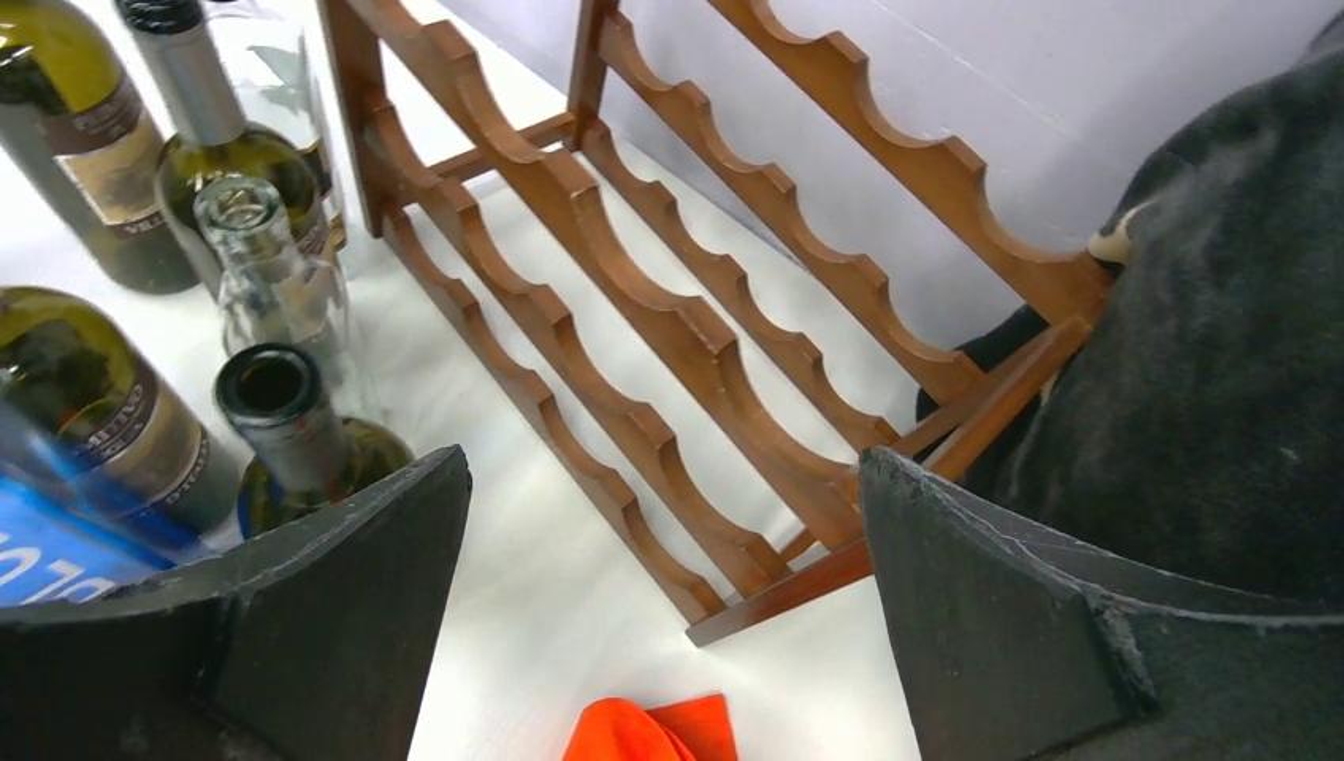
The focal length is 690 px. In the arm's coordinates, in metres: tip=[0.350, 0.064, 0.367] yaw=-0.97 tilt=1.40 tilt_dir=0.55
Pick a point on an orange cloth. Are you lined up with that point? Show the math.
Orange cloth: pixel (688, 728)
Where the gripper would land if lowered straight down: (529, 664)
Gap right in the picture ≈ 0.108 m
Gap up in the picture ≈ -0.037 m
Picture right, in the arm's axes = (cos(yaw), sin(yaw)) = (cos(-0.97), sin(-0.97)) = (0.565, -0.825)
Picture up, in the arm's axes = (-sin(yaw), cos(yaw)) = (0.825, 0.565)
Move = gap right · picture right + gap up · picture up = 0.108 · (0.565, -0.825) + (-0.037) · (0.825, 0.565) = (0.030, -0.110) m
Target = tip + move = (0.350, 0.064) + (0.030, -0.110) = (0.380, -0.046) m
Length of the move = √(0.030² + (-0.110)²) = 0.114 m
Lined up (within 0.02 m)? 0.114 ≥ 0.02, so no
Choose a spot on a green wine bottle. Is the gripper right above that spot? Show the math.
Green wine bottle: pixel (81, 141)
Where the gripper would land if lowered straight down: (529, 664)
Gap right in the picture ≈ -0.281 m
Gap up in the picture ≈ 0.244 m
Picture right, in the arm's axes = (cos(yaw), sin(yaw)) = (cos(-0.97), sin(-0.97)) = (0.565, -0.825)
Picture up, in the arm's axes = (-sin(yaw), cos(yaw)) = (0.825, 0.565)
Move = gap right · picture right + gap up · picture up = -0.281 · (0.565, -0.825) + 0.244 · (0.825, 0.565) = (0.043, 0.370) m
Target = tip + move = (0.350, 0.064) + (0.043, 0.370) = (0.393, 0.434) m
Length of the move = √(0.043² + 0.370²) = 0.372 m
Lined up (within 0.02 m)? 0.372 ≥ 0.02, so no
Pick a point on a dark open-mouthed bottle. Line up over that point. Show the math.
Dark open-mouthed bottle: pixel (221, 146)
Where the gripper would land if lowered straight down: (529, 664)
Gap right in the picture ≈ -0.179 m
Gap up in the picture ≈ 0.194 m
Picture right, in the arm's axes = (cos(yaw), sin(yaw)) = (cos(-0.97), sin(-0.97)) = (0.565, -0.825)
Picture up, in the arm's axes = (-sin(yaw), cos(yaw)) = (0.825, 0.565)
Move = gap right · picture right + gap up · picture up = -0.179 · (0.565, -0.825) + 0.194 · (0.825, 0.565) = (0.059, 0.257) m
Target = tip + move = (0.350, 0.064) + (0.059, 0.257) = (0.409, 0.321) m
Length of the move = √(0.059² + 0.257²) = 0.264 m
Lined up before moving (within 0.02 m)? 0.264 ≥ 0.02, so no
